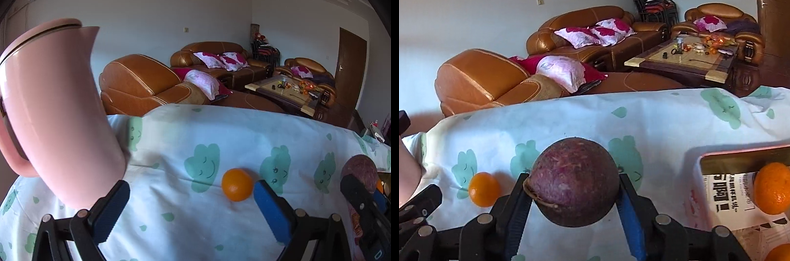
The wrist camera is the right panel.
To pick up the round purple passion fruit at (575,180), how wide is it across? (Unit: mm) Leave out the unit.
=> 46
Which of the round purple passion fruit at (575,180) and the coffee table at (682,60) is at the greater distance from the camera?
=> coffee table
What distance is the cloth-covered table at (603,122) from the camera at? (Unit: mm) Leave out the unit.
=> 194
